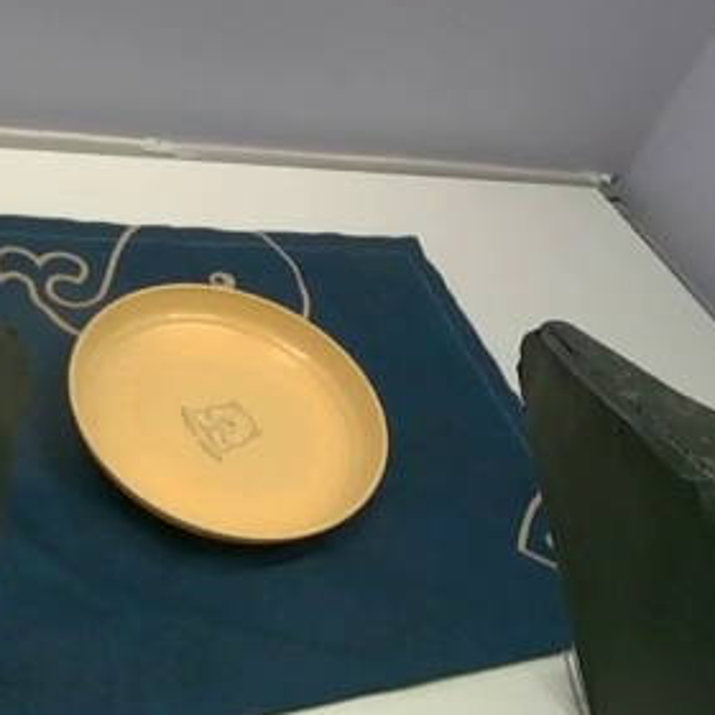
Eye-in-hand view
Q: Find the true width of the plate at (228, 414).
(A) 12.8 centimeters
(B) 19.8 centimeters
A: (B)
Q: Which one is closer to the lens, the plate at (228, 414) or the placemat at (126, 632), in this image?
(A) the plate
(B) the placemat
A: (B)
Q: The plate at (228, 414) and the placemat at (126, 632): distance?
(A) 16.0 centimeters
(B) 31.4 centimeters
(C) 8.2 centimeters
(D) 4.2 centimeters
A: (A)
